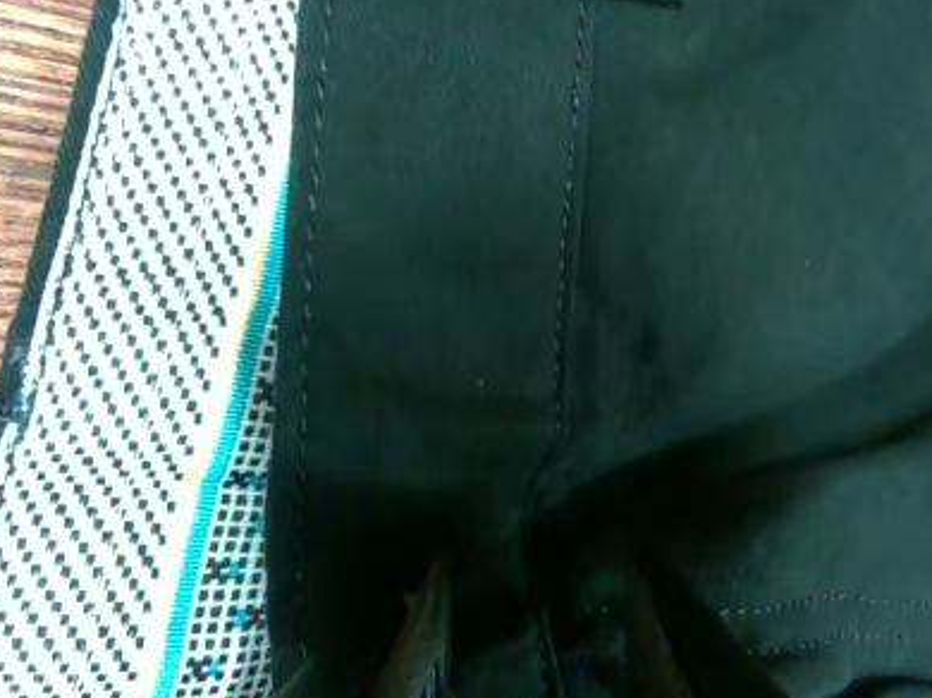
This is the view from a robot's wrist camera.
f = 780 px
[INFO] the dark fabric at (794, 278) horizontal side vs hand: Right.
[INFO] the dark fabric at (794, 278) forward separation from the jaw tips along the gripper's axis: 3.8 cm.
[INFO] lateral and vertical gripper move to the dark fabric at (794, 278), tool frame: Right: 4.0 cm and up: 2.3 cm.
